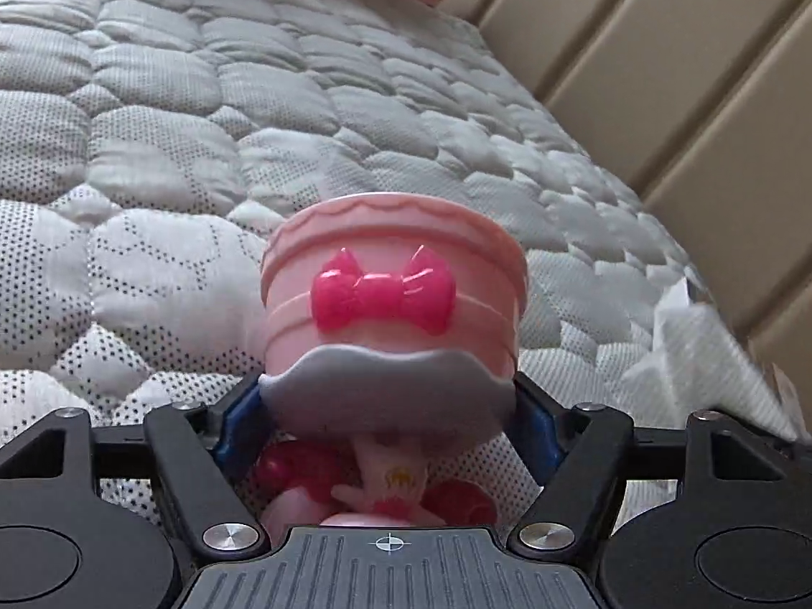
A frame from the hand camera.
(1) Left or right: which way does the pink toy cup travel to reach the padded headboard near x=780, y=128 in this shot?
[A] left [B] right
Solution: B
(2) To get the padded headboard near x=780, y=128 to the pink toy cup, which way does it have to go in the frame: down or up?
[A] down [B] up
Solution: A
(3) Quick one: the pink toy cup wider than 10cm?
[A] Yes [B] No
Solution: B
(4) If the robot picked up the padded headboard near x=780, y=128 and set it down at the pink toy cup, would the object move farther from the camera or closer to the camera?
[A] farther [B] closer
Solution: B
